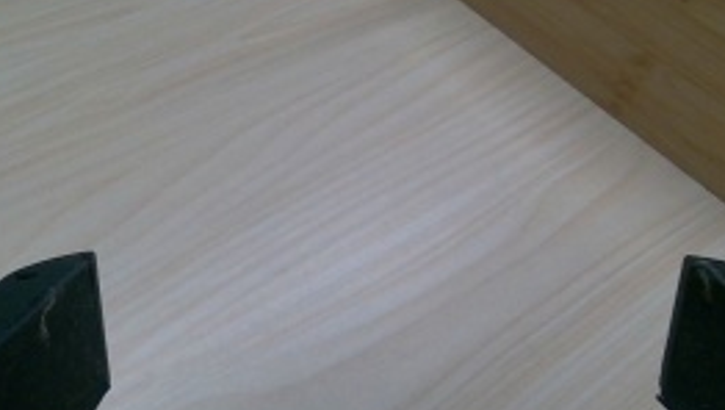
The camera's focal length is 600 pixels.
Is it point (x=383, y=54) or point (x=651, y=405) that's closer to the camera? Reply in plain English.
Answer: In the comparison between point (x=383, y=54) and point (x=651, y=405), the closer to the camera is point (x=651, y=405).
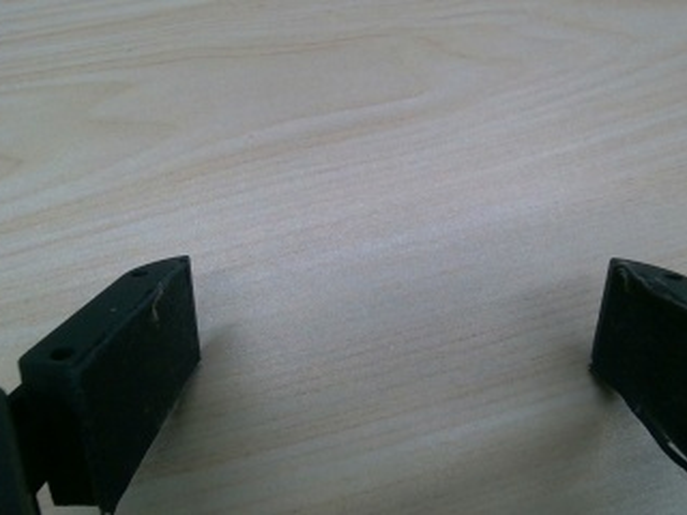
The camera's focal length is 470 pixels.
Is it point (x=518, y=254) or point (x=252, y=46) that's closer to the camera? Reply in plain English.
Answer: In the comparison between point (x=518, y=254) and point (x=252, y=46), the closer to the camera is point (x=518, y=254).
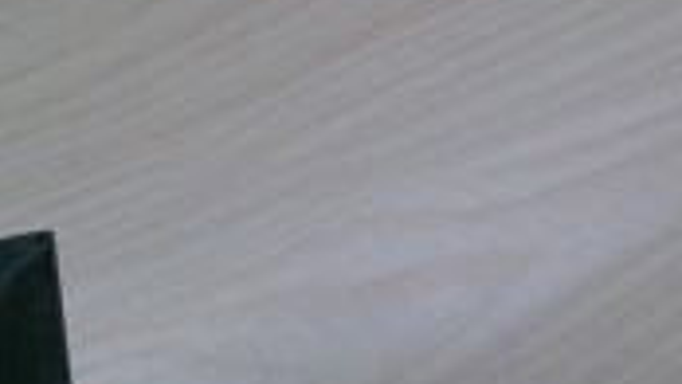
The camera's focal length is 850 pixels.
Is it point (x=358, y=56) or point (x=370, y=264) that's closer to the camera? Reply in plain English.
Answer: In the comparison between point (x=358, y=56) and point (x=370, y=264), the closer to the camera is point (x=370, y=264).
